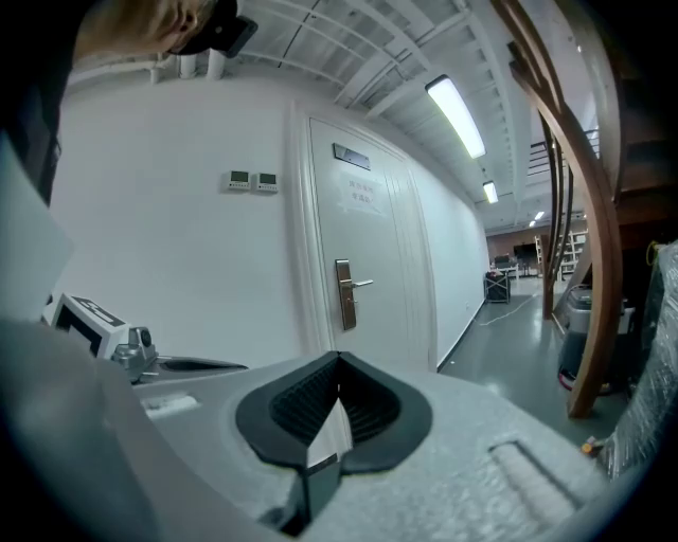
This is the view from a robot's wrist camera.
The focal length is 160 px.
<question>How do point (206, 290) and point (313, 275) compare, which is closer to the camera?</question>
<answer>Point (206, 290) is in front.</answer>
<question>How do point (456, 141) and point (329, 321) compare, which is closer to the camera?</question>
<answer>Point (329, 321) is in front.</answer>
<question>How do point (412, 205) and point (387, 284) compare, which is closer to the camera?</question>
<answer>Point (387, 284) is in front.</answer>
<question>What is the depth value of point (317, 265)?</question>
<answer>Looks like 65.2cm.</answer>
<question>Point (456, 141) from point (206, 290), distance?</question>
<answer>Looks like 266.4cm.</answer>
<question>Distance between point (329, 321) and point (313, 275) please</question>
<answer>21.2cm or so.</answer>
